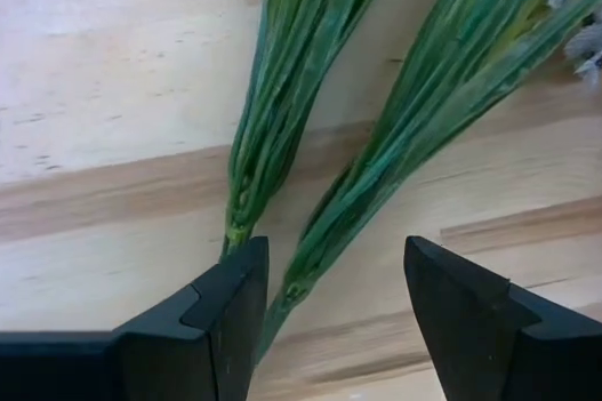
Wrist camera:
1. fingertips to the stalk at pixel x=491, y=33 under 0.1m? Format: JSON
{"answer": true}
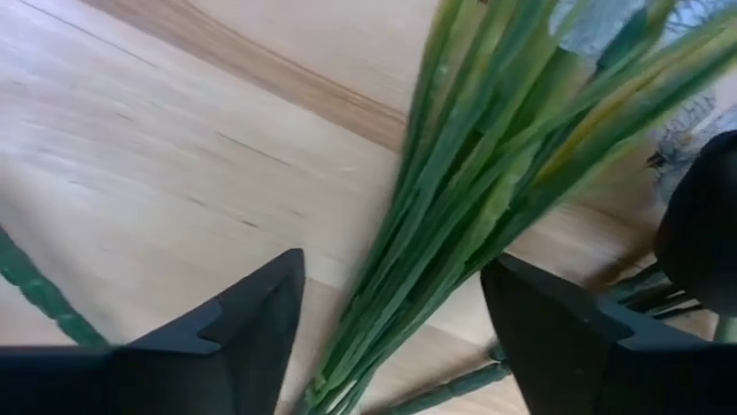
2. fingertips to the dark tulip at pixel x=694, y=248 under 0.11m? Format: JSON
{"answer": true}
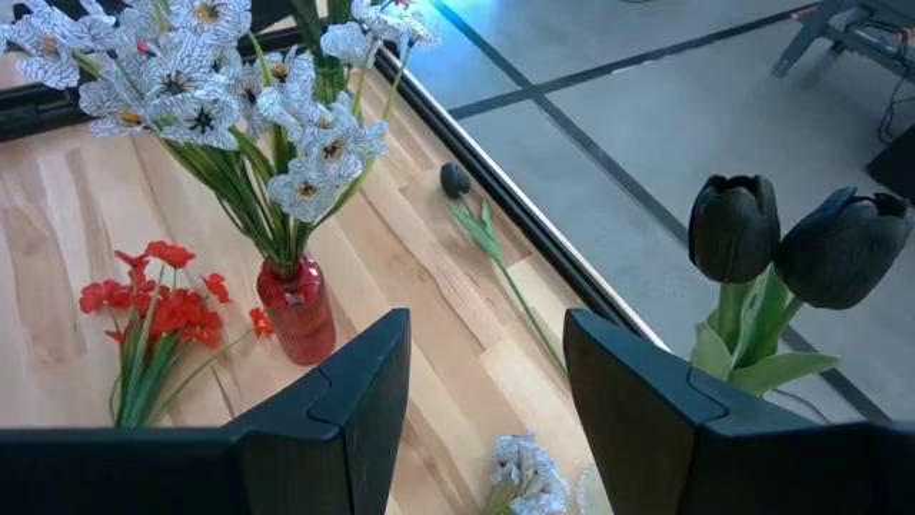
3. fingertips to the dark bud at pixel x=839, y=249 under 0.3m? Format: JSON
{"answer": true}
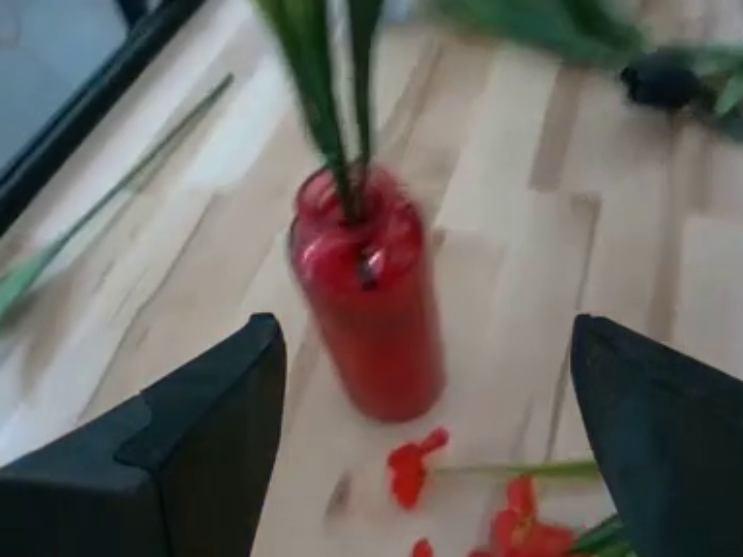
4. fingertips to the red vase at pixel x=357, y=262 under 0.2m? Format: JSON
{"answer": true}
